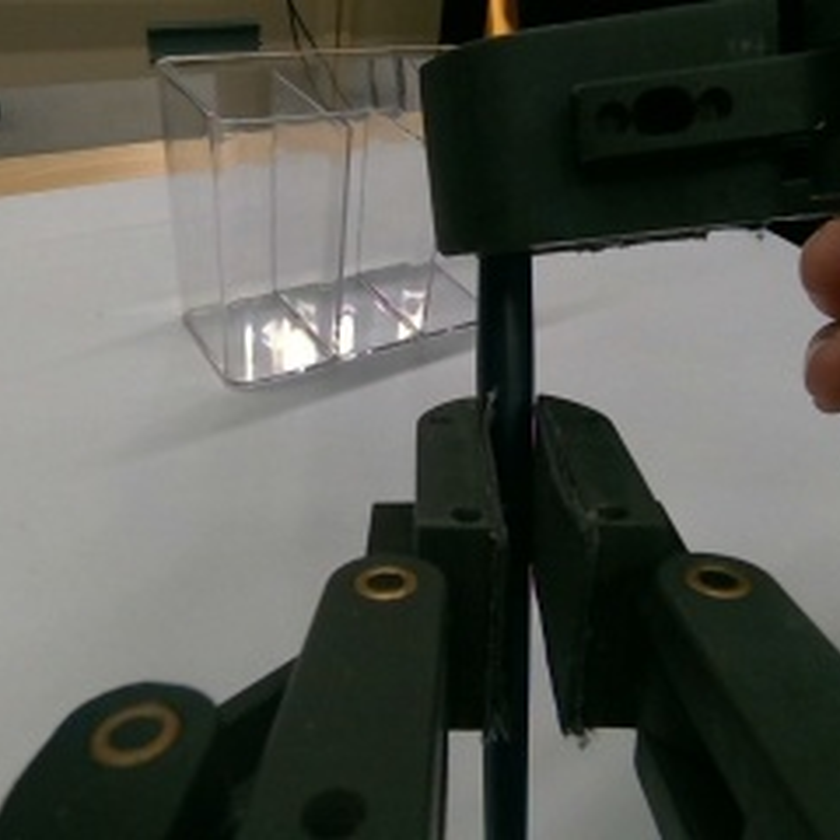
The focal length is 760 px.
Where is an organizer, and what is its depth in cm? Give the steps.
Location: (320, 285)
Opposite edges: (302, 52), (335, 358)
Size in the image = √((335 - 302)² + (358 - 52)²) = 308 px
Real size ≈ 11.4 cm
Distance from the camera = focal length · real size / size in the image = 760 · 11.4 / 308 = 28.1 cm
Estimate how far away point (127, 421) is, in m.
0.264
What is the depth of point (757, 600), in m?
0.062
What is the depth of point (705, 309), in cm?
37.6
